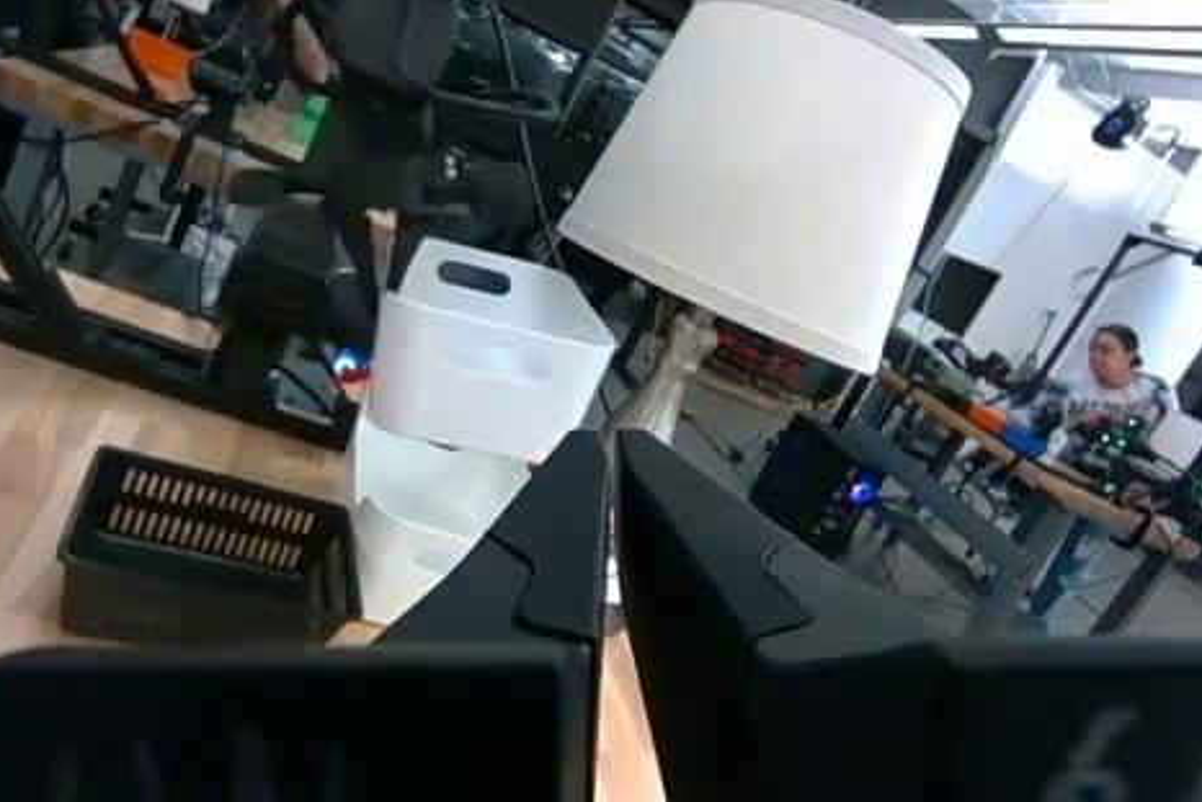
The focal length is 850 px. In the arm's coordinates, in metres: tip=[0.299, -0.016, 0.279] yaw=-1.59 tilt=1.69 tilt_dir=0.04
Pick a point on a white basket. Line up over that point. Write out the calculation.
White basket: pixel (491, 339)
Spot straight below the gripper: below the image
Offset right in the image ≈ -0.008 m
Offset up in the image ≈ 0.339 m
Image right, in the arm's axes = (cos(yaw), sin(yaw)) = (cos(-1.59), sin(-1.59)) = (-0.019, -1.000)
Image up, in the arm's axes = (-sin(yaw), cos(yaw)) = (1.000, -0.019)
Move = offset right * image right + offset up * image up = -0.008 * (-0.019, -1.000) + 0.339 * (1.000, -0.019) = (0.339, 0.002) m
Goal = tip + move = (0.299, -0.016) + (0.339, 0.002) = (0.638, -0.014) m
Distance to move = sqrt(0.339^2 + 0.002^2) = 0.339 m
Lined up before the move (within 0.02 m)? 0.339 >= 0.02, so no
